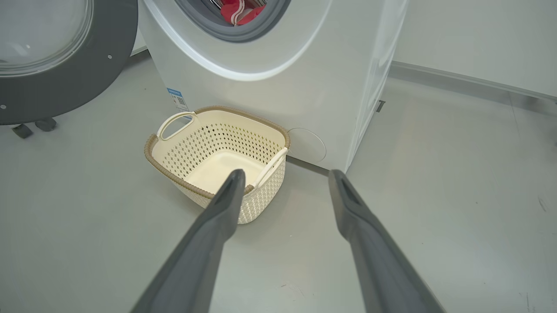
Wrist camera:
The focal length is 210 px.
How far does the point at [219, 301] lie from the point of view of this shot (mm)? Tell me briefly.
399 millimeters, roughly.
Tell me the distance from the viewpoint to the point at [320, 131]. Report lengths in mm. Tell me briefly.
It's about 489 millimeters away.
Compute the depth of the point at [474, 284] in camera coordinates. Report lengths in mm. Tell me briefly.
Around 400 millimeters.
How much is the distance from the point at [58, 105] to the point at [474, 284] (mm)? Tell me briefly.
approx 863 millimeters
